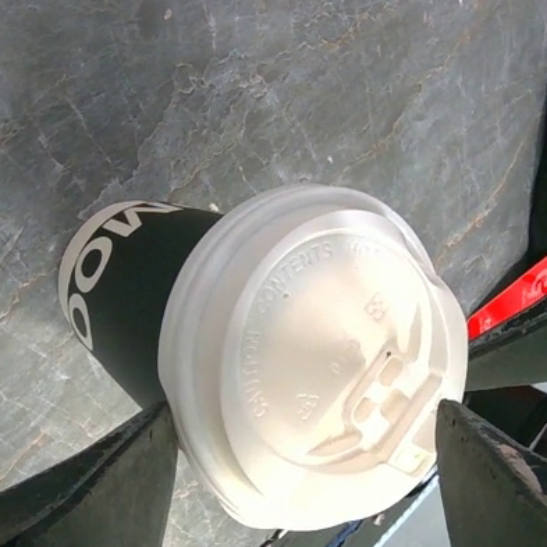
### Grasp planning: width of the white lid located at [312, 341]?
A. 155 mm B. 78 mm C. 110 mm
B

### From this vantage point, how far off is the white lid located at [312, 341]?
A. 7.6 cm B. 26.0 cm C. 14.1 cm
C

